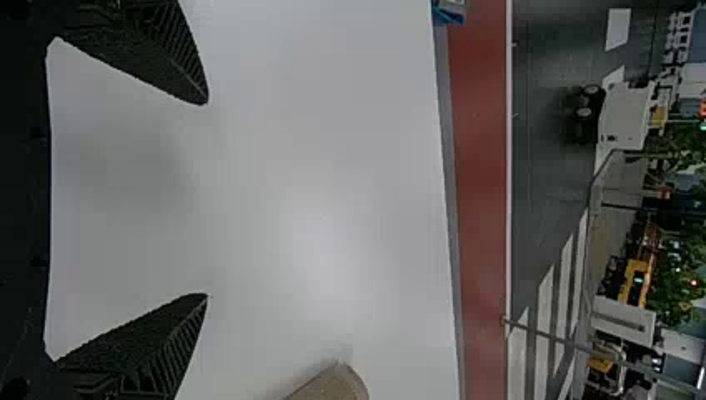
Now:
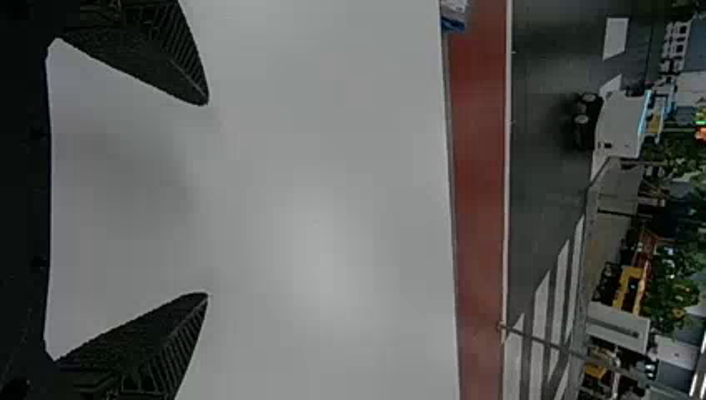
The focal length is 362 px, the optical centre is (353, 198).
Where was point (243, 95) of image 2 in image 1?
[221, 69]
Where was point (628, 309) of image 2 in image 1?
[634, 302]
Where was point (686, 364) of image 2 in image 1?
[693, 357]
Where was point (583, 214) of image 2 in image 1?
[587, 207]
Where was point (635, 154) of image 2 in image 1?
[639, 146]
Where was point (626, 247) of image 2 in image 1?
[631, 241]
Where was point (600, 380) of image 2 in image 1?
[606, 374]
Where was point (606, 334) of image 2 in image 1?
[612, 327]
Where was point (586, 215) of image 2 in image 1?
[590, 209]
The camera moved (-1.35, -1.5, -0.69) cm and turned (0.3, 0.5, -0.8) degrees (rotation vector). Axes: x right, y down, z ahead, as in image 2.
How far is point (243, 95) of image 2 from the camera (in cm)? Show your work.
In image 1: (221, 69)
Lens distortion: small
Corrected for the turn = (221, 69) rotated by (-0.3, -0.5, 0.8) degrees = (219, 69)
Shift in y = 69 - 95 = -26 px
Pixels from centre = 69 - 198 = -129 px
Depth = (focal length * move down - pixels from centre * move ahead) / shift = (362 * (-1.5) - (-129) * (-0.69)) / (-26) = (-543 - 89.01) / (-26) = -632.01 / (-26) = 24.3 cm
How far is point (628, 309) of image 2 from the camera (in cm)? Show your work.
In image 1: (634, 302)
Lens distortion: small
Corrected for the turn = (634, 302) rotated by (-0.3, -0.5, 0.8) degrees = (628, 307)
Shift in y = 307 - 309 = -2 px, too small to triangulate
Depth by eye ~ 664.5 cm
